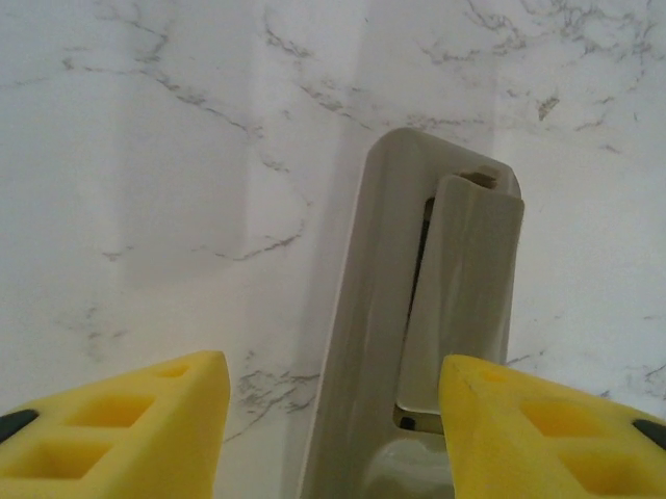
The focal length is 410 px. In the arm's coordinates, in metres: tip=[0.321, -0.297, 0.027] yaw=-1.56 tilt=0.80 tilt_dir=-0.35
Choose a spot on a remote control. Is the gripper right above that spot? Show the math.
Remote control: at (364, 343)
Where the gripper would land: (335, 374)
Offset right in the picture ≈ 0.006 m
Offset up in the picture ≈ 0.008 m
Picture right, in the arm's axes = (cos(yaw), sin(yaw)) = (cos(-1.56), sin(-1.56)) = (0.011, -1.000)
Picture up, in the arm's axes = (-sin(yaw), cos(yaw)) = (1.000, 0.011)
Move = offset right × picture right + offset up × picture up = 0.006 × (0.011, -1.000) + 0.008 × (1.000, 0.011) = (0.008, -0.006) m
Goal = tip + move = (0.321, -0.297) + (0.008, -0.006) = (0.329, -0.303) m
Length of the move = √(0.008² + (-0.006)²) = 0.010 m
Lined up (within 0.02 m)? 0.010 < 0.02, so yes
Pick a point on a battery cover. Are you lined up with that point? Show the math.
Battery cover: at (470, 281)
Where the gripper would land: (335, 374)
Offset right in the picture ≈ 0.031 m
Offset up in the picture ≈ 0.023 m
Picture right, in the arm's axes = (cos(yaw), sin(yaw)) = (cos(-1.56), sin(-1.56)) = (0.011, -1.000)
Picture up, in the arm's axes = (-sin(yaw), cos(yaw)) = (1.000, 0.011)
Move = offset right × picture right + offset up × picture up = 0.031 × (0.011, -1.000) + 0.023 × (1.000, 0.011) = (0.023, -0.031) m
Goal = tip + move = (0.321, -0.297) + (0.023, -0.031) = (0.344, -0.328) m
Length of the move = √(0.023² + (-0.031)²) = 0.039 m
Lined up (within 0.02 m)? 0.039 ≥ 0.02, so no
